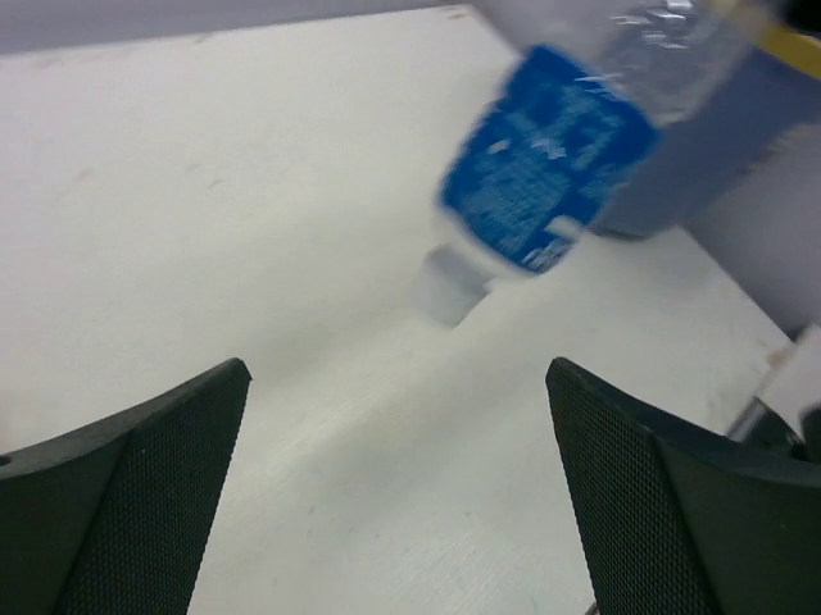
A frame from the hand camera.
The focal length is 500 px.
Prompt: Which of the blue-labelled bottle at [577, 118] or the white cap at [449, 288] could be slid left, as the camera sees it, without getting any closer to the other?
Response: The white cap.

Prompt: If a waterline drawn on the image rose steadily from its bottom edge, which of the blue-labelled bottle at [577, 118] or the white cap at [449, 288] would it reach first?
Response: The white cap.

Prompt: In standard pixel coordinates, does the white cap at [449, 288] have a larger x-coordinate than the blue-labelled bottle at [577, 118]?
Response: No.

